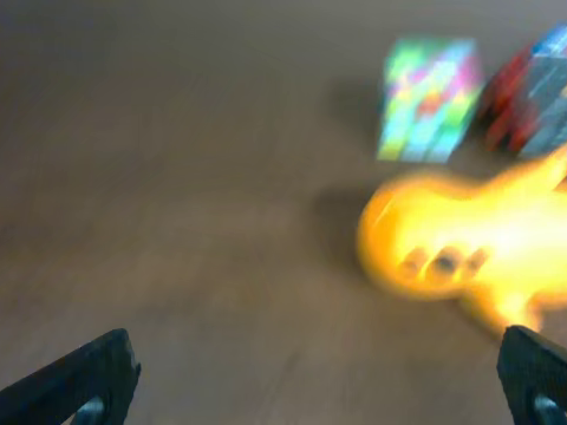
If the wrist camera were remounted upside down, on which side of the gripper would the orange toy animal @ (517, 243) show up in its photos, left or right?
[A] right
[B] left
[B] left
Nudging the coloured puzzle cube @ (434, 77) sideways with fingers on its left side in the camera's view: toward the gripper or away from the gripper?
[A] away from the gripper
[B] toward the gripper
[A] away from the gripper
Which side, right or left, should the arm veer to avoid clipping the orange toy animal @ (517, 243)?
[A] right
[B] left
[B] left
